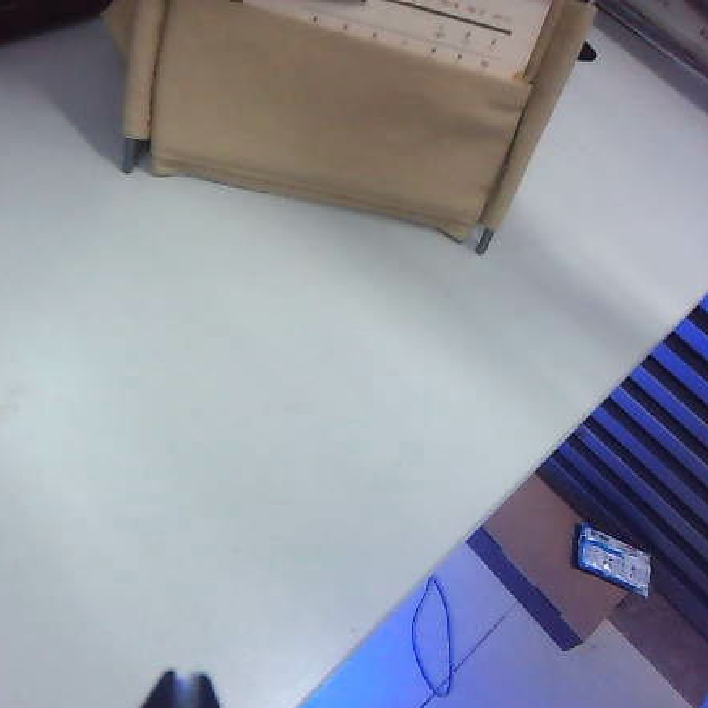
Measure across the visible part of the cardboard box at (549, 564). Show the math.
Real size ≈ 13.9 cm
Edges: (513, 597), (574, 543)
Apparent size = √((574 − 513)² + (597 − 543)²) = 81 px
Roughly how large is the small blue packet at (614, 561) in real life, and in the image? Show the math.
Real size ≈ 13.6 cm
Edges: (576, 542), (650, 579)
Apparent size = √((650 − 576)² + (579 − 542)²) = 83 px
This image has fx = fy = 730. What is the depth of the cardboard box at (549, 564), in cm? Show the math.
Distance = focal length × real size ÷ apparent size = 730 × 13.9 ÷ 81 = 125.3 cm
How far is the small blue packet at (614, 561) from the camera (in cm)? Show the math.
Distance = focal length × real size ÷ apparent size = 730 × 13.6 ÷ 83 = 119.6 cm
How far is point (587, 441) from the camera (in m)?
1.158
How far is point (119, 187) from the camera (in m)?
0.350
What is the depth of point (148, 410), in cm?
28.8
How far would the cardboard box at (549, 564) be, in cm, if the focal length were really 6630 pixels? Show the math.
Distance = focal length × real size ÷ apparent size = 6630 × 13.9 ÷ 81 = 1137.7 cm
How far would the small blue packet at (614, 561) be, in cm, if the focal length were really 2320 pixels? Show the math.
Distance = focal length × real size ÷ apparent size = 2320 × 13.6 ÷ 83 = 380.1 cm
